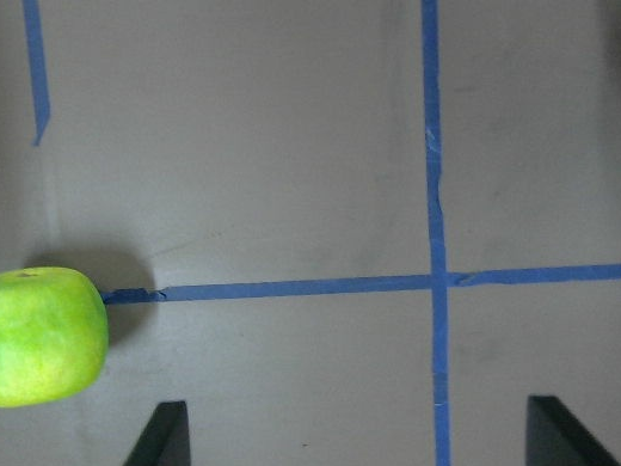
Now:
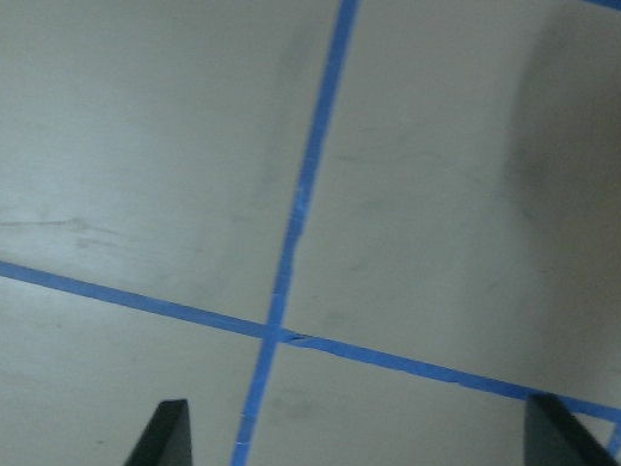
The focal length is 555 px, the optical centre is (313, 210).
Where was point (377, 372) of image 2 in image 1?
[550, 288]
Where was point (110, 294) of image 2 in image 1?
[281, 287]
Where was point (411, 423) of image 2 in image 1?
[597, 332]
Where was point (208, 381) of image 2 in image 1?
[392, 347]
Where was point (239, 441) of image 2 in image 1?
[437, 401]
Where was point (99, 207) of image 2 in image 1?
[253, 206]
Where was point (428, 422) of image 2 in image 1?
[613, 325]
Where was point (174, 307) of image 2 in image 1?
[343, 282]
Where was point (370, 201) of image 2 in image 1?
[494, 124]
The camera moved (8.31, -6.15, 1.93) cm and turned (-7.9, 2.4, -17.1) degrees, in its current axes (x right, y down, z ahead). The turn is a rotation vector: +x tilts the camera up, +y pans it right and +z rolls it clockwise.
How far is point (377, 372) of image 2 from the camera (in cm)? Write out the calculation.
In image 1: (550, 288)
Lens distortion: small
With the camera's turn undone = (550, 288) rotated by (7.9, -2.4, 17.1) degrees = (498, 272)
Parallax in x = 498 - 377 = 121 px
Pixels from centre = 498 - 313 = 185 px
Depth = (focal length * move right - pixels from centre * move ahead) / parallax = (555 * 8.31 - 185 * 1.93) / 121 = (4612.05 - 357.05) / 121 = 4255 / 121 = 35.2 cm
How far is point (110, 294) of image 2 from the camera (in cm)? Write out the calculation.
In image 1: (281, 287)
Lens distortion: small
With the camera's turn undone = (281, 287) rotated by (7.9, -2.4, 17.1) degrees = (248, 195)
Parallax in x = 248 - 110 = 138 px
Pixels from centre = 248 - 313 = -65 px
Depth = (focal length * move right - pixels from centre * move ahead) / parallax = (555 * 8.31 - (-65) * 1.93) / 138 = (4612.05 - (-125.45)) / 138 = 4737.5 / 138 = 34.3 cm
